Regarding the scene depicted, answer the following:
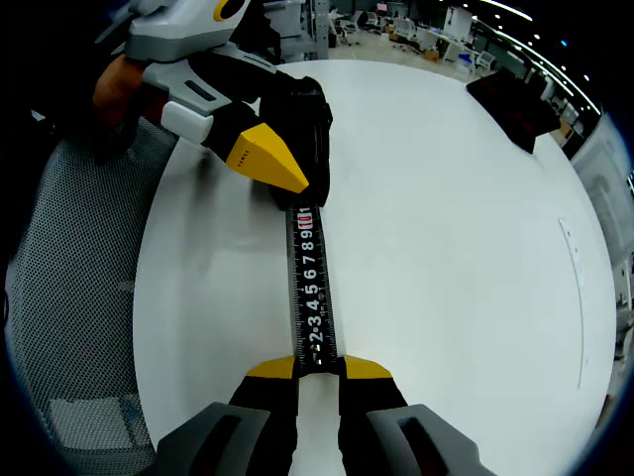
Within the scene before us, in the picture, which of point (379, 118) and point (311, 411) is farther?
point (379, 118)

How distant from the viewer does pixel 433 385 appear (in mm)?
115

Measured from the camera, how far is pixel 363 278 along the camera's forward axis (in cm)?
14.6

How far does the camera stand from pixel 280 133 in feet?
0.389

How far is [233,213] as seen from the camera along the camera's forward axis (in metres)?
0.171

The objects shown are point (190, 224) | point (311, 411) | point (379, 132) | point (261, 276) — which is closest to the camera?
point (311, 411)

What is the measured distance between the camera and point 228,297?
144 mm

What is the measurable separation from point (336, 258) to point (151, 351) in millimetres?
181

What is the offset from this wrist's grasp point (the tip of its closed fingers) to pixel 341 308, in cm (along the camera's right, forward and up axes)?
(1.1, 1.3, 2.3)

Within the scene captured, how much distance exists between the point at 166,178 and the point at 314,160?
196 millimetres

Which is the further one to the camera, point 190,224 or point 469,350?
point 190,224

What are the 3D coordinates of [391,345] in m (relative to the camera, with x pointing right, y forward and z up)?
(0.050, 0.128, -0.064)

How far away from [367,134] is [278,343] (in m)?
0.216

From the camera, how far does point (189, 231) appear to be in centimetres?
16.7

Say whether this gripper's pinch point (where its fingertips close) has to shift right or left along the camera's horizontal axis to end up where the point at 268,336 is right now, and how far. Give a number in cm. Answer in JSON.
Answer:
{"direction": "left", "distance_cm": 3.8}

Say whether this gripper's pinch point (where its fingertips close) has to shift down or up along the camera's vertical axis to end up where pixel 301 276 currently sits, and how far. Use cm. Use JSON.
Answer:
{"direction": "up", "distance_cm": 4.7}

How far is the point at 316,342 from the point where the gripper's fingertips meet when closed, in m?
0.021

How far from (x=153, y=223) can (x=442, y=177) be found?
0.308m

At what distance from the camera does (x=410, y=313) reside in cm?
13.5

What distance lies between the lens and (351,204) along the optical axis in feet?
0.550

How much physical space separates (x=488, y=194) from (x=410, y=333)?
18.0 centimetres

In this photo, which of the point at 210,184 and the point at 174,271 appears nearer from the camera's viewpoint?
the point at 174,271

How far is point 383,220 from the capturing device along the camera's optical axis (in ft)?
0.532

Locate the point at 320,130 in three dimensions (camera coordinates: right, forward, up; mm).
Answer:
(1, 124, 81)

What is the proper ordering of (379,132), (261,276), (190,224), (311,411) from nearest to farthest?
(311,411)
(261,276)
(190,224)
(379,132)

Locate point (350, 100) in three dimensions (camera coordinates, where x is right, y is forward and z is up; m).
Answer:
(0.042, 0.226, 0.202)

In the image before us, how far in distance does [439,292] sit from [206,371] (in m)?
0.186
